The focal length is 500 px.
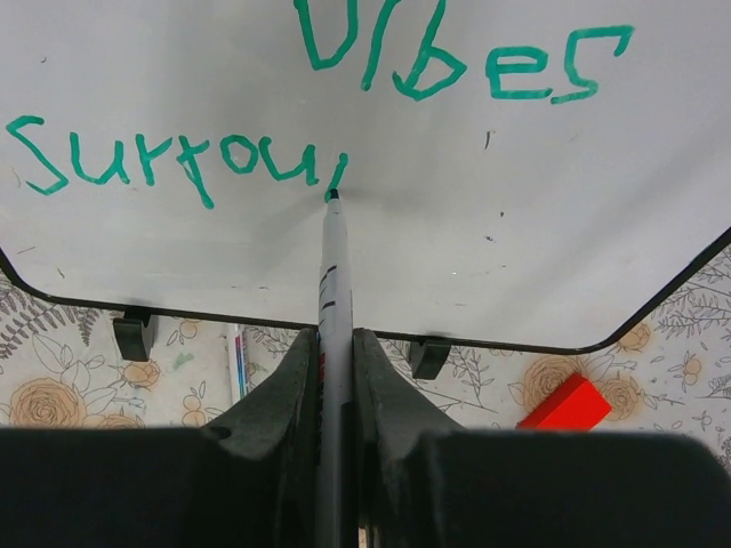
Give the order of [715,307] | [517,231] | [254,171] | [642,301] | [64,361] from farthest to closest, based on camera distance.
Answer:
[715,307] → [64,361] → [642,301] → [517,231] → [254,171]

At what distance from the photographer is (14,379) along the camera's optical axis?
25.5 centimetres

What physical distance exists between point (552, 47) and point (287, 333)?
19.3cm

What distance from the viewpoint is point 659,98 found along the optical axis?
0.147m

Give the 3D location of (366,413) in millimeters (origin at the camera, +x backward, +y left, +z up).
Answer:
(-87, 0, -25)

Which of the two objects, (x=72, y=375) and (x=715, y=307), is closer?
(x=72, y=375)

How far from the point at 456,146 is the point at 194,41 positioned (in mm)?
84

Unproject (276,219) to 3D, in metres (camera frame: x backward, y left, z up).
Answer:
(-0.188, 0.034, 0.021)

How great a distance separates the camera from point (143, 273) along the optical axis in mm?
217

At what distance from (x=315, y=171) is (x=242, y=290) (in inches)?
3.23

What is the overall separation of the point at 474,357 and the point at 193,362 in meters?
0.160

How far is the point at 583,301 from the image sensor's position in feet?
0.743

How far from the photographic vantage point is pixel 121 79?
14.2 cm

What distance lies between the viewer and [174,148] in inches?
6.37

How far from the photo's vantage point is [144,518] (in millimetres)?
30

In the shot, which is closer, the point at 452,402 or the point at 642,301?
the point at 642,301

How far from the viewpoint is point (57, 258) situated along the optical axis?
0.208 metres

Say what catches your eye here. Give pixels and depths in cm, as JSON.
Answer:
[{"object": "marker", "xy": [334, 263], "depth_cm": 15.0}, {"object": "board", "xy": [559, 217], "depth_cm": 18.5}]
